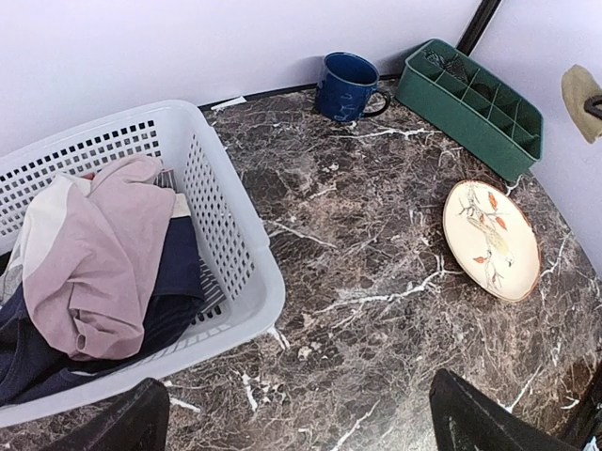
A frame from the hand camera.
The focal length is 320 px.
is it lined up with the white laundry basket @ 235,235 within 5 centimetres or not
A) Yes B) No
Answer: B)
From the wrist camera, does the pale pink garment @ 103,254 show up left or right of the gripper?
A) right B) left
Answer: B)
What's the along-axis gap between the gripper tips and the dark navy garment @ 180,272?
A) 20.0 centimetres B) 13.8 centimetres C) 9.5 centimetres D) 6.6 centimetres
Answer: A)
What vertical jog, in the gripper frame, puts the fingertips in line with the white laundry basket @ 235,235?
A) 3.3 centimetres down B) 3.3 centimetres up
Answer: A)
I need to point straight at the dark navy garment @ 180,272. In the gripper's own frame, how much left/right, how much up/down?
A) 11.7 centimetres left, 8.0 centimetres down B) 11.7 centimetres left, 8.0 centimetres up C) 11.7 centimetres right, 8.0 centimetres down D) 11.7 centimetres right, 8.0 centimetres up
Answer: A)
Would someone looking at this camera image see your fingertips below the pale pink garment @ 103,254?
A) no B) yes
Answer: B)
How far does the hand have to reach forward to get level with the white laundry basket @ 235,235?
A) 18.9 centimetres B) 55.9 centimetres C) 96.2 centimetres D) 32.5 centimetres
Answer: A)
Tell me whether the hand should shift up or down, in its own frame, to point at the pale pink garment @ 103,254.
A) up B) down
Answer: B)
